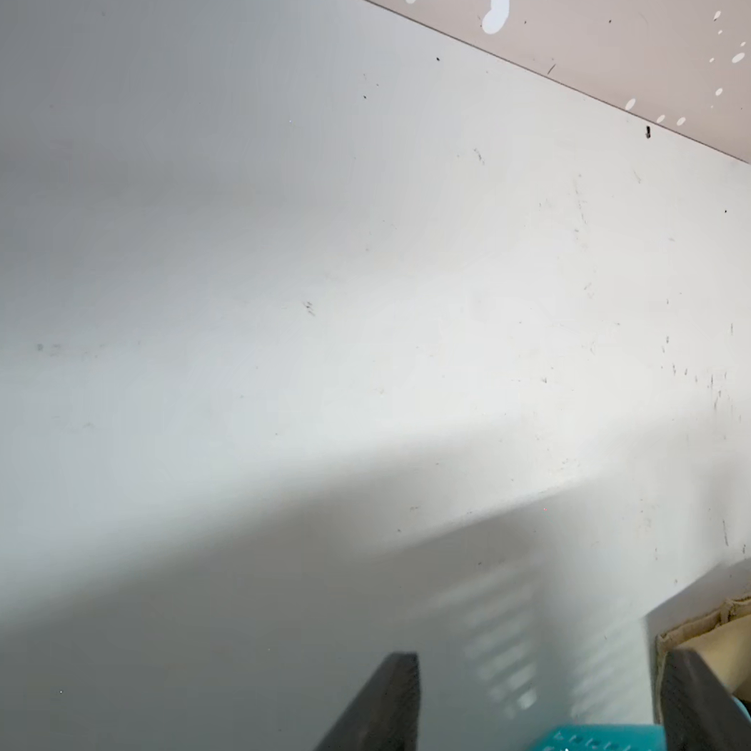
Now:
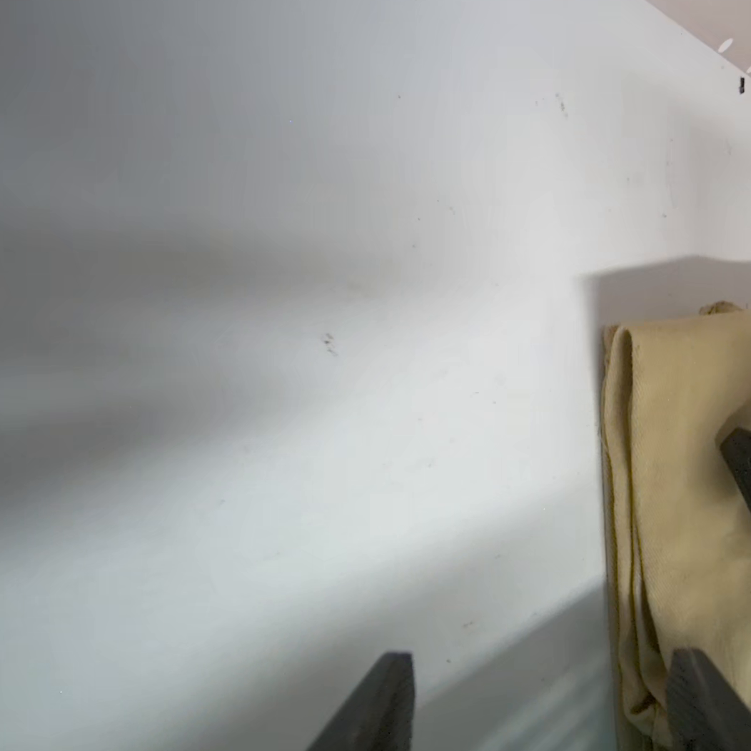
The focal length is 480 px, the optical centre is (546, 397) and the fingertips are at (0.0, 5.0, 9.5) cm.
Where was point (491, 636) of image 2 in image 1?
[433, 521]
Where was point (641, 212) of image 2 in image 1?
[554, 228]
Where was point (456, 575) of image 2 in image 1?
[403, 471]
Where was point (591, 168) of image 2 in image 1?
[506, 198]
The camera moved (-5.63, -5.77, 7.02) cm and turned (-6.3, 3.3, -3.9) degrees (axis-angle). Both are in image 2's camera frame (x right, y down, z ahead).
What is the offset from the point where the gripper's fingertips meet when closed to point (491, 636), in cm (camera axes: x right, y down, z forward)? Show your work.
In image 1: (433, 521)
Lens distortion: small
Corrected for the turn = (433, 521) rotated by (6.3, -3.3, 3.9) degrees = (400, 459)
Shift in y = 459 - 636 = -177 px
Pixels from centre = 459 - 397 = 62 px
Depth = (focal length * move down - pixels from centre * move ahead) / shift = (480 * (-5.77) - 62 * 7.02) / (-177) = (-2769.6 - 435.24) / (-177) = -3204.84 / (-177) = 18.1 cm
Right of the camera ~ -2.1 cm
Down from the camera ~ 8.4 cm
Offset = (right, down, depth) - fingertips = (-2.1, 8.4, 18.1) - (0.0, 5.0, 9.5) = (-2.1, 3.4, 8.6) cm
Between the fingers? no
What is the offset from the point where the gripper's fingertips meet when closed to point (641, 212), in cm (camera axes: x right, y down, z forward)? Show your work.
In image 1: (554, 228)
Lens distortion: small
Corrected for the turn = (554, 228) rotated by (6.3, -3.3, 3.9) degrees = (540, 166)
Shift in x = 540 - 641 = -101 px
Pixels from centre = 540 - 546 = -6 px
Depth = (focal length * move right - pixels from centre * move ahead) / shift = (480 * (-5.63) - (-6) * 7.02) / (-101) = (-2702.4 - (-42.12)) / (-101) = -2660.28 / (-101) = 26.3 cm
Right of the camera ~ 5.2 cm
Down from the camera ~ -9.5 cm
Offset = (right, down, depth) - fingertips = (5.2, -9.5, 26.3) - (0.0, 5.0, 9.5) = (5.2, -14.5, 16.8) cm
Between the fingers? no
